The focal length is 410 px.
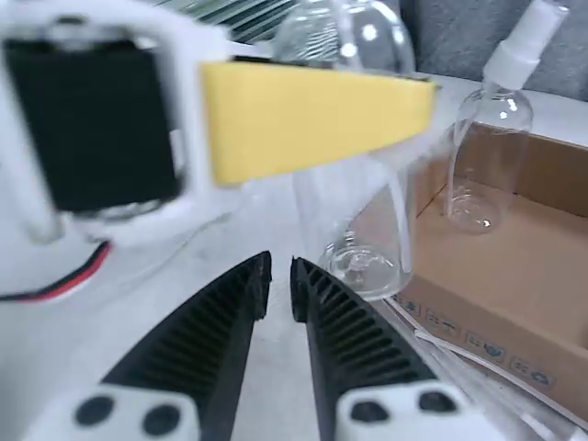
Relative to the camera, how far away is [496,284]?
0.280 metres

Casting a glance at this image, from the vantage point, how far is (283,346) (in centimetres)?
25.8

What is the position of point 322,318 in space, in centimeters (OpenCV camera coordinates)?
(0.5, 2.5, 10.8)

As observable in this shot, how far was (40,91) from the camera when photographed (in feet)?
0.250

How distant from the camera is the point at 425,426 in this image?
7.1cm

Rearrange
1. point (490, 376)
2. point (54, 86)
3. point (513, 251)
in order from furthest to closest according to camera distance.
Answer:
1. point (513, 251)
2. point (490, 376)
3. point (54, 86)

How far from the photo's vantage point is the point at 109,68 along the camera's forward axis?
0.079 metres

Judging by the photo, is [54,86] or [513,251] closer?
[54,86]

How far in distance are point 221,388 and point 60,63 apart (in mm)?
72

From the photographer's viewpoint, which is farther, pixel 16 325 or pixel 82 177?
pixel 16 325

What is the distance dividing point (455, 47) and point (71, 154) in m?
0.487

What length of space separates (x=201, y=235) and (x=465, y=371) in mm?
219

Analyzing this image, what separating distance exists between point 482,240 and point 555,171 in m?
0.072

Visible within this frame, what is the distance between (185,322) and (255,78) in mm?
60

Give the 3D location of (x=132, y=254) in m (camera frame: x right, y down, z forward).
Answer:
(-0.136, 0.027, 0.336)

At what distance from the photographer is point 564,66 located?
0.419 m

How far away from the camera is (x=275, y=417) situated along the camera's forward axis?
0.226 meters

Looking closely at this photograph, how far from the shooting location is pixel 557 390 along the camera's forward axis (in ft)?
0.649

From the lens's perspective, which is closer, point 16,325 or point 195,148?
point 195,148

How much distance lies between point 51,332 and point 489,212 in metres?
0.320

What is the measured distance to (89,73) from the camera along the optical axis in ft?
0.255

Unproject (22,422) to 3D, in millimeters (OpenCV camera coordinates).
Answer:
(-161, 116, 237)

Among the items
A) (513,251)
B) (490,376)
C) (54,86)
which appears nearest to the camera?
(54,86)
